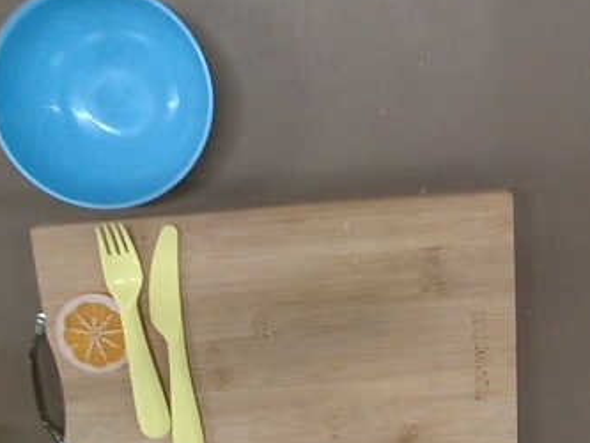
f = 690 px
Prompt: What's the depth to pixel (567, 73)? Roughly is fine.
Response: Approximately 18 inches.

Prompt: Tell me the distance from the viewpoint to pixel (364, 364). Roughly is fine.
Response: Approximately 19 inches.

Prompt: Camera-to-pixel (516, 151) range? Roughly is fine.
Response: Approximately 19 inches.

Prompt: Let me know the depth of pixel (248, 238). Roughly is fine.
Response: Approximately 19 inches.

